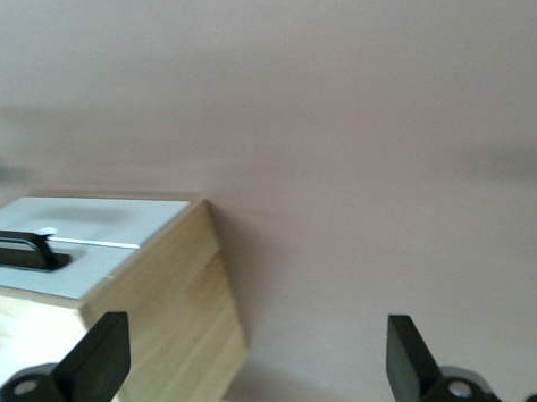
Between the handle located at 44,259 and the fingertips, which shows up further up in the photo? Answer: the handle located at 44,259
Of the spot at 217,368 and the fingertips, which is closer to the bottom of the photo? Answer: the spot at 217,368
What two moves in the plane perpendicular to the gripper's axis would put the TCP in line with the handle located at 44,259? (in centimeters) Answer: left by 24.0 centimetres, then down by 7.1 centimetres
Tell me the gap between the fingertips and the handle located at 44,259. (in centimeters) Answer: 37.7 centimetres
